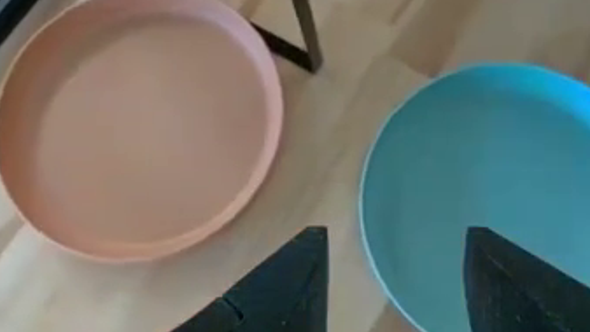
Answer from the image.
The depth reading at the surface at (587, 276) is 33.3 centimetres.
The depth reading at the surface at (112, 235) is 37.5 centimetres.
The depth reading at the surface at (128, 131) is 39.1 centimetres.
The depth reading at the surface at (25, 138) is 39.0 centimetres.
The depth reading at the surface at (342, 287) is 35.0 centimetres.
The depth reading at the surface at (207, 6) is 39.2 centimetres.
